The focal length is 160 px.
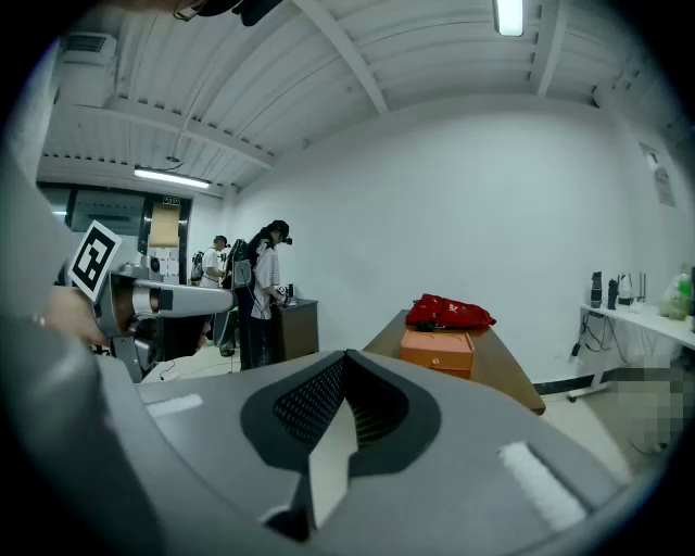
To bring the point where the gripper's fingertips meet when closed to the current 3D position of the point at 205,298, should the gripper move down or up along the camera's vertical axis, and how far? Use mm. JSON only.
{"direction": "up", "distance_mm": 29}

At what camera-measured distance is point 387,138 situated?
4.252ft

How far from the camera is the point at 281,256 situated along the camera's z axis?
6.682 ft

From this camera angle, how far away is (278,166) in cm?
209.6

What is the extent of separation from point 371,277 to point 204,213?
357.3cm

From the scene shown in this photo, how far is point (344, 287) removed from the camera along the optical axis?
1.571m

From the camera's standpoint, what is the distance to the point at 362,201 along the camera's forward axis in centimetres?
144.9

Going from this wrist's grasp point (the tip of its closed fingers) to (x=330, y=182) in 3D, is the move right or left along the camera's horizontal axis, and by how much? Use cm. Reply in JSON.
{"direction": "left", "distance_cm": 18.3}

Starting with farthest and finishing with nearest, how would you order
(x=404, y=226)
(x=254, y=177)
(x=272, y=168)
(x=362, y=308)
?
(x=254, y=177) → (x=272, y=168) → (x=362, y=308) → (x=404, y=226)

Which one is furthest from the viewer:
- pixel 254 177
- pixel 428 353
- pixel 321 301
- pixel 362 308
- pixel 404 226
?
pixel 254 177

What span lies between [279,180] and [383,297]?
6.949 feet

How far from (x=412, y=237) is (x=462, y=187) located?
0.567 m

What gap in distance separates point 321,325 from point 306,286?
469mm

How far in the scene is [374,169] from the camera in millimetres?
1374

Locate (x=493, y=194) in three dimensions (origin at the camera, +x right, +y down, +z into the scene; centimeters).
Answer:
(108.4, -59.8, 91.5)

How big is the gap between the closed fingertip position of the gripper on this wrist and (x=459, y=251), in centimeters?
129.4

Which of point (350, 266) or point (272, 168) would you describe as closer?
point (350, 266)

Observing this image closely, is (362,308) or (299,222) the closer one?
(362,308)

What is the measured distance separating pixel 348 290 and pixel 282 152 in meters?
2.302

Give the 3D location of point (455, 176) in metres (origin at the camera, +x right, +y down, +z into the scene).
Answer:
(0.843, -0.776, 1.044)

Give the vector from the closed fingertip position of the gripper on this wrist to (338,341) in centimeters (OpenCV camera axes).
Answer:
(-9.8, 63.8, 152.1)

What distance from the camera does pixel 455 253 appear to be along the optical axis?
1.089 metres

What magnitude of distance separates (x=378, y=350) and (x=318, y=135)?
2431mm

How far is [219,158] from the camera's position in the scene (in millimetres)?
1874

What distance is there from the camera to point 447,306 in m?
0.914

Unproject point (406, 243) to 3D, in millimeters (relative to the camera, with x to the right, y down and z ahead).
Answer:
(470, -251, 1270)
